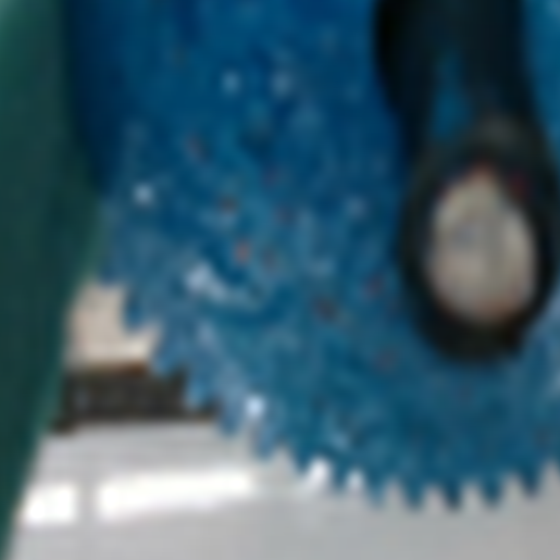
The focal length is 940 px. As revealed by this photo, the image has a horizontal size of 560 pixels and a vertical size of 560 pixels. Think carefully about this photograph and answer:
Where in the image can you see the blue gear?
(416, 143)

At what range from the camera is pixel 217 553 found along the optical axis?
38.5cm

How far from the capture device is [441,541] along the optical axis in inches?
14.82

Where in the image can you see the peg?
[466,242]

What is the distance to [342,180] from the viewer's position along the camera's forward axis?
0.329 ft

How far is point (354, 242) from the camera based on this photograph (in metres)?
0.104

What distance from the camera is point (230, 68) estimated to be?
0.095 meters

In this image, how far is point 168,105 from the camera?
0.097 metres

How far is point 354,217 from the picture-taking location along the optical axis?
102 millimetres

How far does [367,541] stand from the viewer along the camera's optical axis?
14.95 inches

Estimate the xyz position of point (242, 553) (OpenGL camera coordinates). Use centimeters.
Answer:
(-1.6, -11.3, -38.5)
